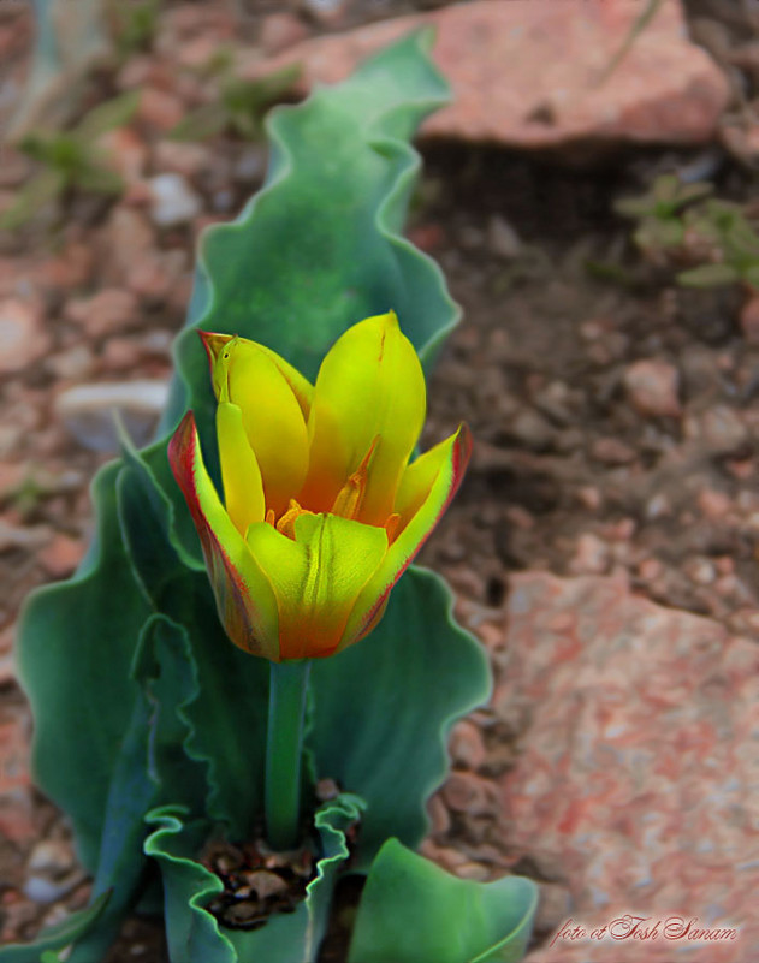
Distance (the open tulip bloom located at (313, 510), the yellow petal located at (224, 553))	0.028 metres.
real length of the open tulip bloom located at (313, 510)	0.080 metres.
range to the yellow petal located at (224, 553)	0.262 metres.
